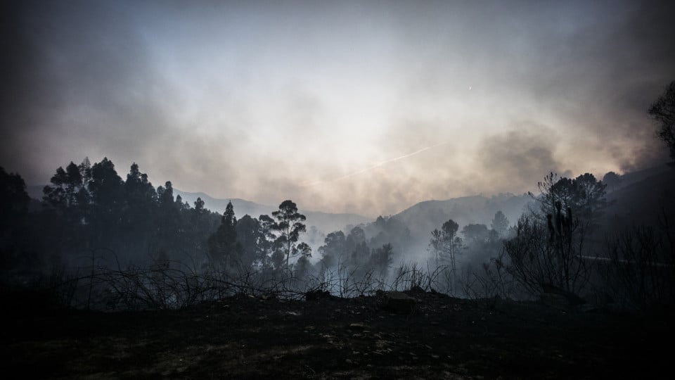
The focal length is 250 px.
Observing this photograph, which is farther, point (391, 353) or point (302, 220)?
point (302, 220)

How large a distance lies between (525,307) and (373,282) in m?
3.99

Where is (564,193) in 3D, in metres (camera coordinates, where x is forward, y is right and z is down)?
(38.41, 34.51, 0.59)

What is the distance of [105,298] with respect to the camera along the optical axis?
16.7 ft

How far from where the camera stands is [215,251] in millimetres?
35062

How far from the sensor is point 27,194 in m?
41.8

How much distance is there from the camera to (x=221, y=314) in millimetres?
4633

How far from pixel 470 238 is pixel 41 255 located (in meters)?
94.9

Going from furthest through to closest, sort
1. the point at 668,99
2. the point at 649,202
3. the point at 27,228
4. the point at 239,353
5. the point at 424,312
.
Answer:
the point at 649,202, the point at 27,228, the point at 668,99, the point at 424,312, the point at 239,353

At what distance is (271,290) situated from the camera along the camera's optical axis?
20.7ft

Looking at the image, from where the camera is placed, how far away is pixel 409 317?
5305mm

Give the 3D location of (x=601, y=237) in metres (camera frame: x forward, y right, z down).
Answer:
(50.19, 52.51, 9.44)

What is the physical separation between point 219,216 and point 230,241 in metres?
25.4

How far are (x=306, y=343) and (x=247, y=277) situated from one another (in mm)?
3417

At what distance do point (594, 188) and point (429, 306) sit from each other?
57.6 m

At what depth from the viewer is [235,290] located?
626cm

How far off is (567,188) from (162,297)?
52.8 metres

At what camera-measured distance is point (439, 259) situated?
243ft

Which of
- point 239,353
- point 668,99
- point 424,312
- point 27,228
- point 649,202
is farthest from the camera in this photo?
point 649,202

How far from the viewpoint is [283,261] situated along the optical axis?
45719 millimetres

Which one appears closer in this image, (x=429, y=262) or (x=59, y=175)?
(x=59, y=175)

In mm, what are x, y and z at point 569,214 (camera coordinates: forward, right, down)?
(9047, 8306, 870)

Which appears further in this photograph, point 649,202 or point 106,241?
point 649,202
